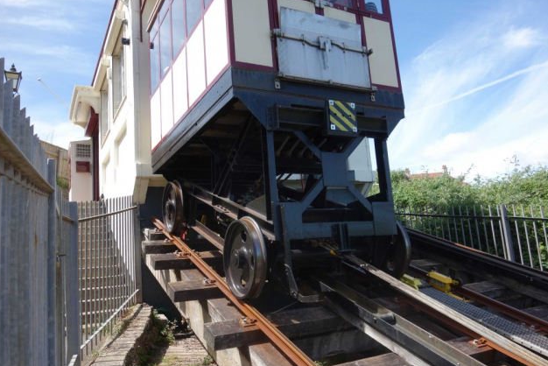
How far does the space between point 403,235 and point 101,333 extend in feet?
13.5

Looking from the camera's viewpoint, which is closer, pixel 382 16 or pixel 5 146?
pixel 5 146

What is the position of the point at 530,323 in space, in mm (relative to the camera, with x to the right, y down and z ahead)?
(2542, 1390, 4049)

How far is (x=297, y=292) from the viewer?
12.0 feet

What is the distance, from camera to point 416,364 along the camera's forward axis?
2977 mm

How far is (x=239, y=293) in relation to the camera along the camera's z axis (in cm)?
423

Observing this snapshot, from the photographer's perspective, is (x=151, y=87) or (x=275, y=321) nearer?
(x=275, y=321)

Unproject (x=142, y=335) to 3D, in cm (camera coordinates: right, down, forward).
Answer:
(-188, 218, 585)

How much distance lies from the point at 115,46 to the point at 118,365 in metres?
10.2

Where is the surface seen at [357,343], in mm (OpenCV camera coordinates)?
(867, 1666, 4244)

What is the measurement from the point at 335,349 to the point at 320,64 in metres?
3.09

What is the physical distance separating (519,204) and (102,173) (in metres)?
13.4

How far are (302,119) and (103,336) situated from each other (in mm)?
4030

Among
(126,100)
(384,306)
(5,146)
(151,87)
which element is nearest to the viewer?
(5,146)

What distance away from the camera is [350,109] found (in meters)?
4.60

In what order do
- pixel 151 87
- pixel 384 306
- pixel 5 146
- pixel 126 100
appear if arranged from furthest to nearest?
pixel 126 100 → pixel 151 87 → pixel 384 306 → pixel 5 146

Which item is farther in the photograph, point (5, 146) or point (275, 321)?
point (275, 321)

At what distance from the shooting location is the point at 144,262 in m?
7.98

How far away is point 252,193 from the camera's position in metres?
5.86

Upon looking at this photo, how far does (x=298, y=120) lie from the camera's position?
4411 mm

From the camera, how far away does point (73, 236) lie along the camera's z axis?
4265 mm

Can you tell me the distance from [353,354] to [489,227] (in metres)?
4.14

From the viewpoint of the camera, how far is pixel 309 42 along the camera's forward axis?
4.64 m
